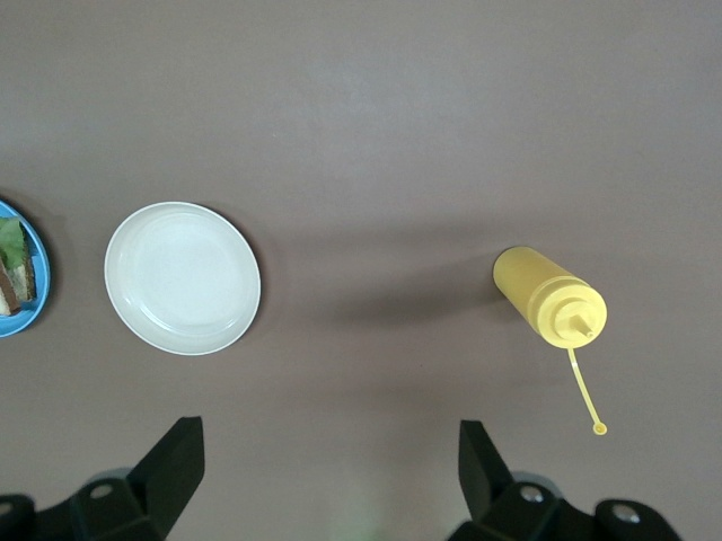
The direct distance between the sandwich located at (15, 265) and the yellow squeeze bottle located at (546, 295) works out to 628 mm.
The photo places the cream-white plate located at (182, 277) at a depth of 561 mm.
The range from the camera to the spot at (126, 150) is 529 mm.
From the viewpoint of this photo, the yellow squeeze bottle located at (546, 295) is 389 mm away.
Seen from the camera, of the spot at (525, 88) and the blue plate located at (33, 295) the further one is the blue plate located at (33, 295).
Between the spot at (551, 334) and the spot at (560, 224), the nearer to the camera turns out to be the spot at (551, 334).
